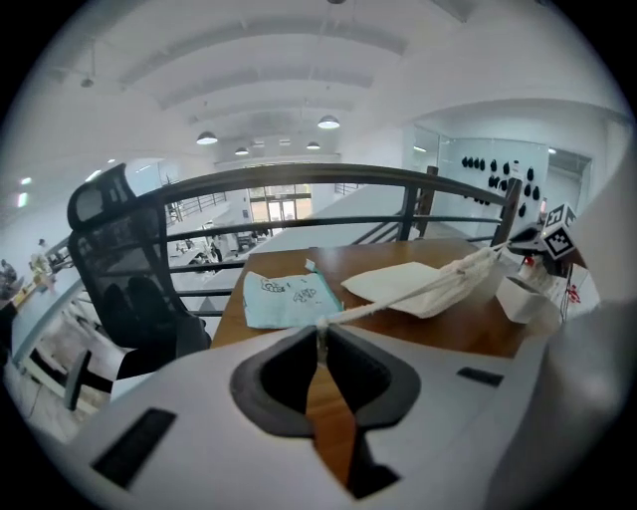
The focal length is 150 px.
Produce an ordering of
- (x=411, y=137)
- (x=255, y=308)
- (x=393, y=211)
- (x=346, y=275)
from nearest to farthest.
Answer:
(x=255, y=308), (x=346, y=275), (x=393, y=211), (x=411, y=137)

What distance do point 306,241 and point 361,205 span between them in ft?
3.265

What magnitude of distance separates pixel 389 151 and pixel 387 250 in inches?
146.73

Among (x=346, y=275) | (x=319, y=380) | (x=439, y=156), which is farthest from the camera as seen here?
(x=439, y=156)

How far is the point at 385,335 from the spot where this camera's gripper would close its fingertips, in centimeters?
18.6

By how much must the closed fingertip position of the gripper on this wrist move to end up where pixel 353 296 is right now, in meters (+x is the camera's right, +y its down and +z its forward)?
(0.070, 0.045, 0.210)

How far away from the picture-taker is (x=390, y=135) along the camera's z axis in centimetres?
274.2

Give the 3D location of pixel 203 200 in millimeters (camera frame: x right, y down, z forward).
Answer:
(-4234, -1902, 4537)

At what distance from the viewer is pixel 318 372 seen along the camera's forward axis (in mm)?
183

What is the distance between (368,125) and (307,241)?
376.1cm

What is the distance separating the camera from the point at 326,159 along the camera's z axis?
5.572 m

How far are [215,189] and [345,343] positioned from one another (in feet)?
2.158

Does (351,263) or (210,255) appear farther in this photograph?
(210,255)

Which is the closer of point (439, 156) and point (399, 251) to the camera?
point (399, 251)

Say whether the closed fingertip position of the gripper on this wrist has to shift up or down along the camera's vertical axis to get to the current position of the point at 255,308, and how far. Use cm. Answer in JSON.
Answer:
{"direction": "down", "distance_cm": 3.9}

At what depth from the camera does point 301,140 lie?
4770mm

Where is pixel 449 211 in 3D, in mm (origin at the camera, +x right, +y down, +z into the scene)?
(3444, -1074, 3126)

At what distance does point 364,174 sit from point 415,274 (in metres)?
0.441

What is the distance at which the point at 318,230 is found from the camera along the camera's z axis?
7.203ft

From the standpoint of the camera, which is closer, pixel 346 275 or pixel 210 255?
pixel 346 275

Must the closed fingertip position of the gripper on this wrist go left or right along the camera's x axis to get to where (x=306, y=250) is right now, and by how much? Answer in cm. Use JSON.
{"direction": "left", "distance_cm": 5.1}

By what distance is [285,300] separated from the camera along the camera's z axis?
0.252m

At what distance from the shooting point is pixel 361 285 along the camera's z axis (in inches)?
13.24

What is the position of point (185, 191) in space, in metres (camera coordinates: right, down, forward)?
(-0.531, -0.242, 0.454)

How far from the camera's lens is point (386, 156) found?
3.127 metres

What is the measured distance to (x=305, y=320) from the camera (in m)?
0.244

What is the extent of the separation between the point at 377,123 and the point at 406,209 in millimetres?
3913
